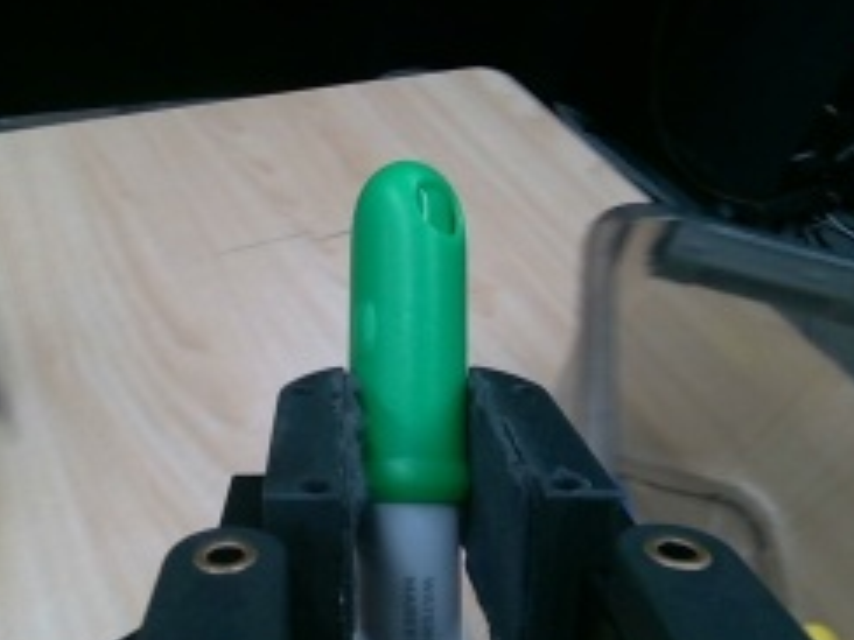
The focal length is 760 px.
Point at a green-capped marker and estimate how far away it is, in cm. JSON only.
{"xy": [411, 361], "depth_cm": 10.9}
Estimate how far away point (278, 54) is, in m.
1.338
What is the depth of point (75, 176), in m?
0.463
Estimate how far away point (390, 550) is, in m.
0.103
